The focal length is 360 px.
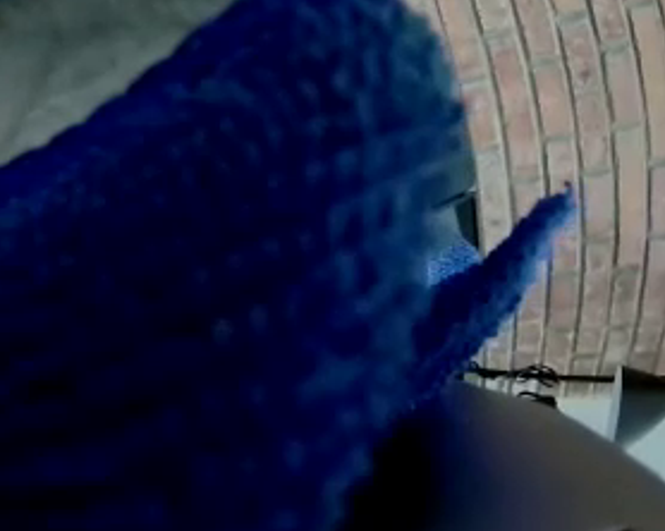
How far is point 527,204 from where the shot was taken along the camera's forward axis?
64.9 cm

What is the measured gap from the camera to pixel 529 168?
617mm

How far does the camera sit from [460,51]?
1.826ft

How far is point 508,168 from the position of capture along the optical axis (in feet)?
2.071

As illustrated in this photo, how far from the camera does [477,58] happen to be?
0.554 metres

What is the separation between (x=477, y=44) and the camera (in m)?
0.542

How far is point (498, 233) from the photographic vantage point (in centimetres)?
69.4

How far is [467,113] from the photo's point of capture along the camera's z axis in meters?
0.609
